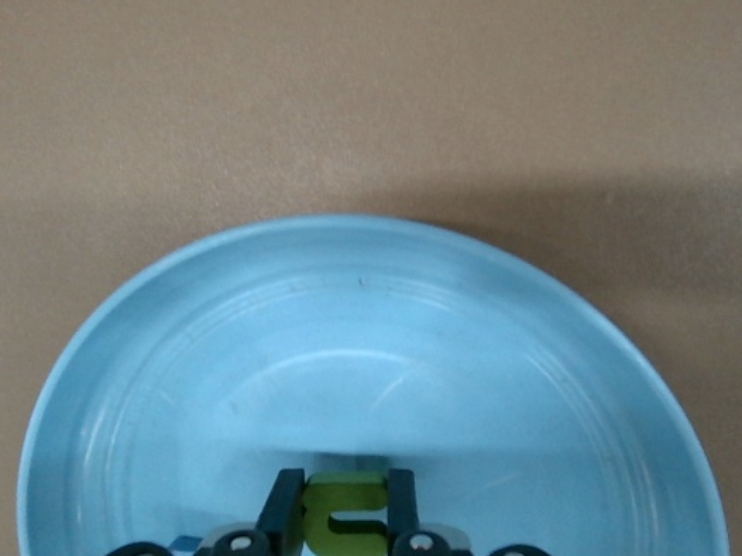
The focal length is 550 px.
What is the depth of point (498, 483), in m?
0.163
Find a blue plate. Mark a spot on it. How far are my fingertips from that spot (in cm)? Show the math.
Where the fingertips would meet: at (344, 521), depth ≈ 16.4 cm
Blue plate: at (335, 340), depth ≈ 16.1 cm
Ahead = object depth - fingertip depth = 16.1 - 16.4 = -0.3 cm
Right of the fingertips ≈ -0.2 cm
Down from the fingertips ≈ -5.5 cm
Straight-line distance = √(ahead² + right² + down²) = √((-0.3)² + (-0.2)² + (-5.5)²) = 5.5 cm
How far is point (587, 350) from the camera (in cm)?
13.7
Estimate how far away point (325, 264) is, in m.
0.150
